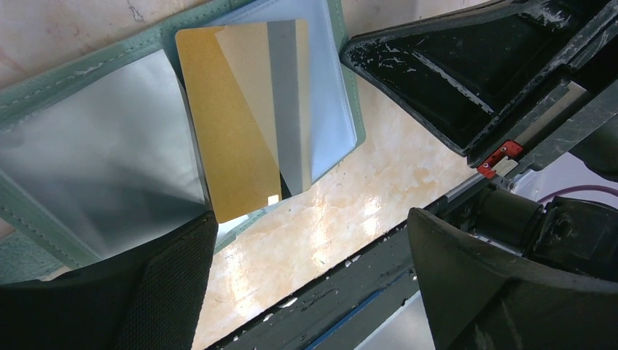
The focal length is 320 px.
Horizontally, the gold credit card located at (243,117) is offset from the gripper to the left.
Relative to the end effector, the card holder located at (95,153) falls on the left.
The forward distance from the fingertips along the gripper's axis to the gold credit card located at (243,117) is 24 mm.
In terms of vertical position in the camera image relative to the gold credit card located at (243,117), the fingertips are further down.
